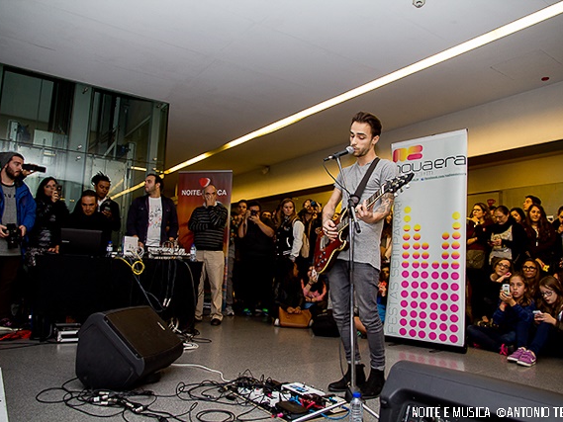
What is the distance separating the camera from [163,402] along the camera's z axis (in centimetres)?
213

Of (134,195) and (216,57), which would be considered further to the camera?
(134,195)

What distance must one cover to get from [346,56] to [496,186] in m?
4.24

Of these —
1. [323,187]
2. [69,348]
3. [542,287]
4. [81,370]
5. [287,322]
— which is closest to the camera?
[81,370]

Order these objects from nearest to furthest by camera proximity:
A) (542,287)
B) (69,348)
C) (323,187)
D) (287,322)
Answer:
(69,348)
(542,287)
(287,322)
(323,187)

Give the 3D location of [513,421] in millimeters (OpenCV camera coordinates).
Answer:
(556, 506, 1014)

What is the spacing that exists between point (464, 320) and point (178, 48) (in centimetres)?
384

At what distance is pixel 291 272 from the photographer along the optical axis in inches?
227

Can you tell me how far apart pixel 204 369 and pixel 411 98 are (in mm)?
4148

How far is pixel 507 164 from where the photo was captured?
700 centimetres

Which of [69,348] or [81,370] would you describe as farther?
[69,348]

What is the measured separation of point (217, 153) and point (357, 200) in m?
6.53

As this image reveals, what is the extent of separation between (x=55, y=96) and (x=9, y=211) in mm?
1736

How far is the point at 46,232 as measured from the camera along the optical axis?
443 centimetres

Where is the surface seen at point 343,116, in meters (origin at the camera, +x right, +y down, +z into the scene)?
(0.89, -1.36, 6.05)

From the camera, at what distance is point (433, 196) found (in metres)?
4.15

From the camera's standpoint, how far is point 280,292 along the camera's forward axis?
5.78m

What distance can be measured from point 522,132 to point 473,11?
221 cm

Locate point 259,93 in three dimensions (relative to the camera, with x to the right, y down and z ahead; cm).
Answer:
(-27, -149, 536)

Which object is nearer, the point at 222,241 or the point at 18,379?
the point at 18,379

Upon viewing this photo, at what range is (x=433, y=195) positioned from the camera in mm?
4152

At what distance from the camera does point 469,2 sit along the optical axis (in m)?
3.37

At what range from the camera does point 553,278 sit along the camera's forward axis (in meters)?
4.06
